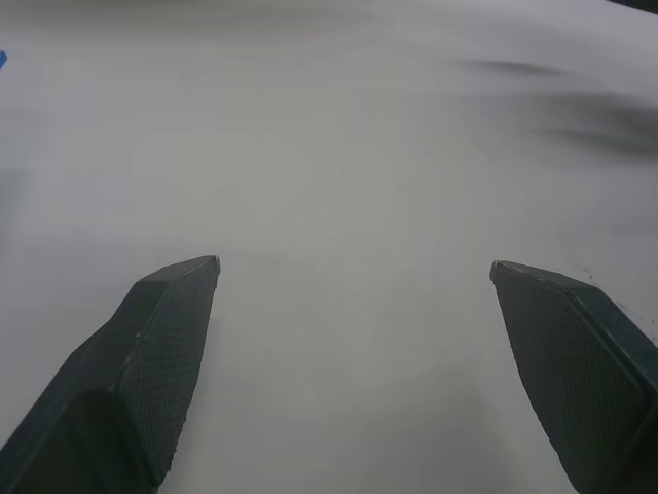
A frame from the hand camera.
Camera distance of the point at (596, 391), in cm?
roughly 6.4 centimeters

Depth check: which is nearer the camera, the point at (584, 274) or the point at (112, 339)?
the point at (112, 339)

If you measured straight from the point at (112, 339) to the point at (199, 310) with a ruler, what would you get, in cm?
roughly 2.4 centimeters

